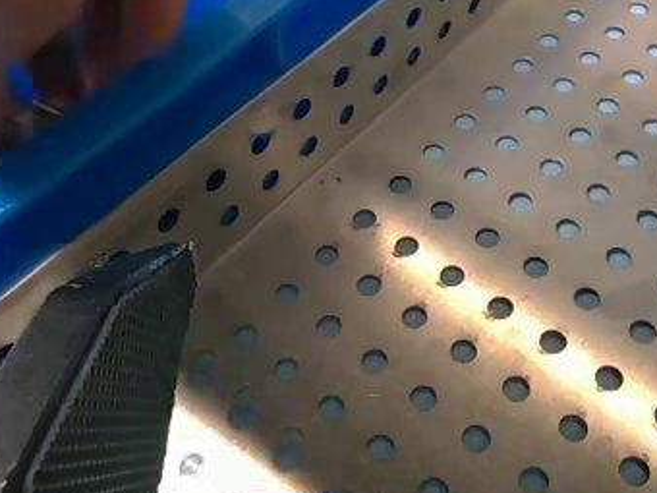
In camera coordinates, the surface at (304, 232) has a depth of twenty-two centimetres.
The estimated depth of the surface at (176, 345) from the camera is ten centimetres.
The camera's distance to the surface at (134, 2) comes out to seventeen centimetres.
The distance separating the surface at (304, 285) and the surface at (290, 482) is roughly five centimetres.
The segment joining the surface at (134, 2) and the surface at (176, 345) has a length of ten centimetres.
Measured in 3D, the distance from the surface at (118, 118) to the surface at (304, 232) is seven centimetres.
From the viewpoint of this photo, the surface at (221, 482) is eighteen centimetres away.
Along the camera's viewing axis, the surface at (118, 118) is sixteen centimetres out.
